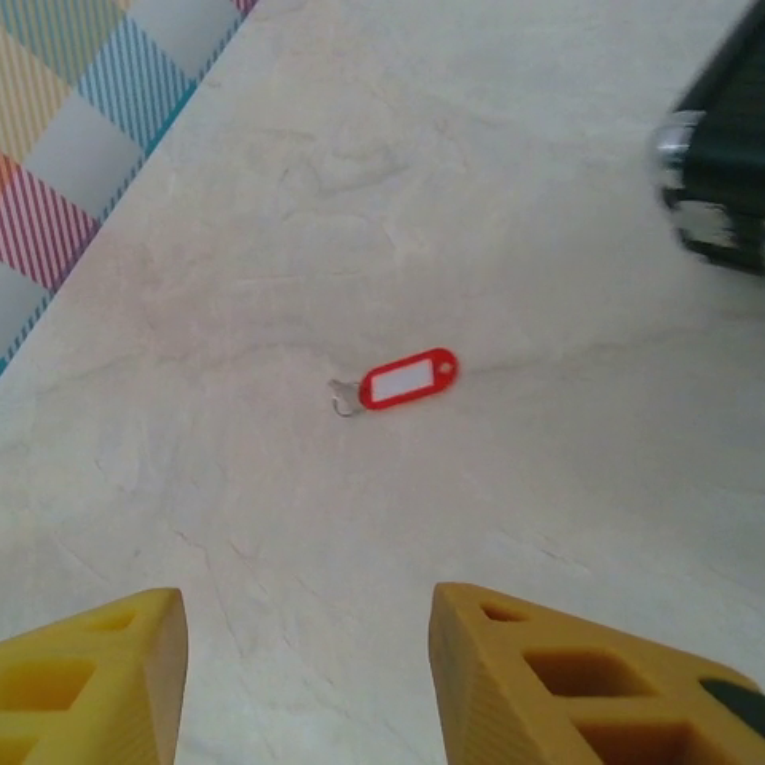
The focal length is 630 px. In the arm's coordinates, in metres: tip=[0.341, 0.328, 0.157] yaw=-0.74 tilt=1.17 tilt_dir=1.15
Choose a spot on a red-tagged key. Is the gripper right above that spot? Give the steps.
Red-tagged key: at (405, 380)
Where the gripper would land: (582, 717)
Offset right in the image ≈ -0.041 m
Offset up in the image ≈ 0.137 m
Image right, in the arm's axes = (cos(yaw), sin(yaw)) = (cos(-0.74), sin(-0.74)) = (0.738, -0.674)
Image up, in the arm's axes = (-sin(yaw), cos(yaw)) = (0.674, 0.738)
Move = offset right × image right + offset up × image up = -0.041 × (0.738, -0.674) + 0.137 × (0.674, 0.738) = (0.062, 0.129) m
Target = tip + move = (0.341, 0.328) + (0.062, 0.129) = (0.403, 0.457) m
Length of the move = √(0.062² + 0.129²) = 0.143 m
Lined up (within 0.02 m)? 0.143 ≥ 0.02, so no
